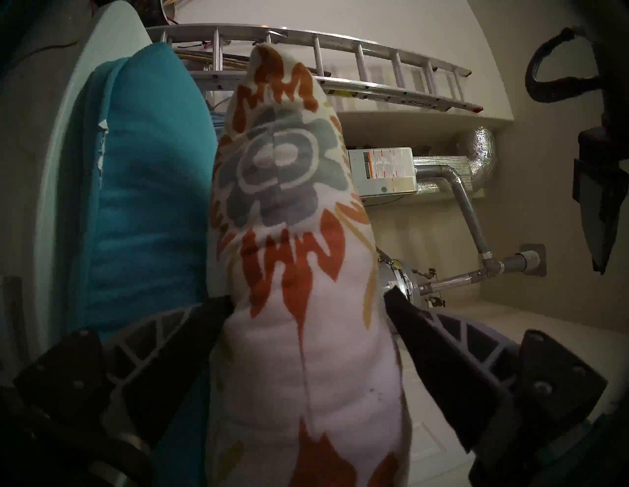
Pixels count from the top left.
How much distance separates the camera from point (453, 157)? The depth is 1.944 m.
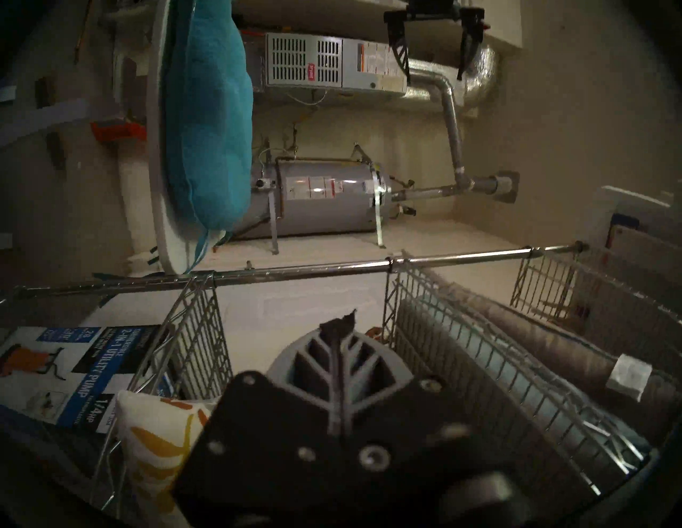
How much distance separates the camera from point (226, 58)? The depth is 0.389 m.
